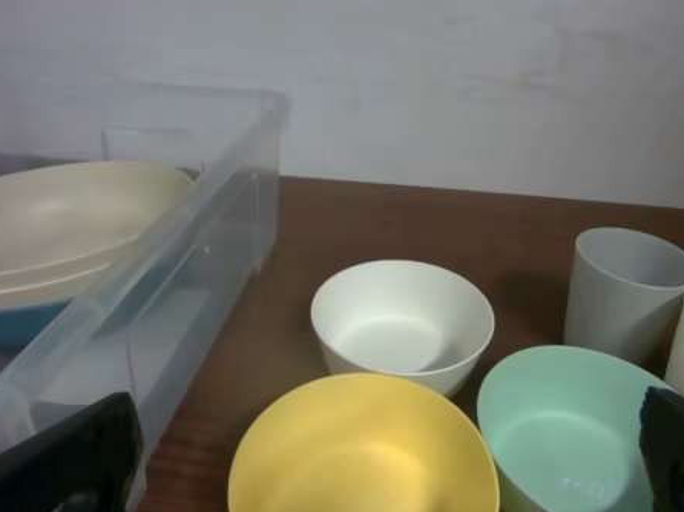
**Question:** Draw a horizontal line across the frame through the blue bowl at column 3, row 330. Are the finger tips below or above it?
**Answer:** below

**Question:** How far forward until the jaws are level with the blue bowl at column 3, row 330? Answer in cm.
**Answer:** about 17.0cm

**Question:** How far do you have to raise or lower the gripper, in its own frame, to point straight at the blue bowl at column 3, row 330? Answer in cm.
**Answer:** down 10.1cm

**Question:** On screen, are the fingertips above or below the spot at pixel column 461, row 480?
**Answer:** above

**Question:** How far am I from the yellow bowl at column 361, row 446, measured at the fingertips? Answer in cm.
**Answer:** about 20.2cm

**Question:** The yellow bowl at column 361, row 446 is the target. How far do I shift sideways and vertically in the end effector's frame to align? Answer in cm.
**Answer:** left 1.1cm, down 15.1cm

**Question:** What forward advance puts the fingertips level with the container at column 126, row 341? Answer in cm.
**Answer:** about 10.4cm

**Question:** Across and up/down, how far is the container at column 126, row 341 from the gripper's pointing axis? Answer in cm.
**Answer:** left 11.0cm, down 5.9cm

